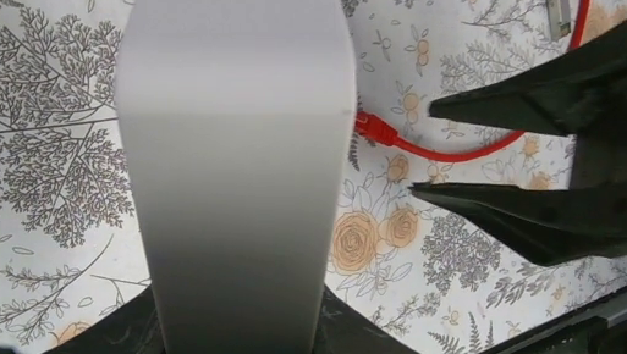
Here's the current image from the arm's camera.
<question>Does the surface at [456, 61] or the surface at [99, 154] sit farther from the camera? Answer in a sentence.</question>
<answer>Between the surface at [456, 61] and the surface at [99, 154], the greater distance from the camera belongs to the surface at [456, 61].</answer>
<question>How far away does the surface at [49, 343] sit from the point where this was shot? Roughly is fine. Answer in a sentence.</question>
<answer>The image puts the surface at [49, 343] at a depth of 23 cm.</answer>
<question>Is the surface at [105, 293] in front of the surface at [324, 127], as seen from the camera? Yes or no?</question>
<answer>no</answer>
<question>I want to know how far the surface at [168, 117] is from the camera. Roughly is fine. Answer in a sentence.</question>
<answer>The surface at [168, 117] has a depth from the camera of 5 cm.</answer>
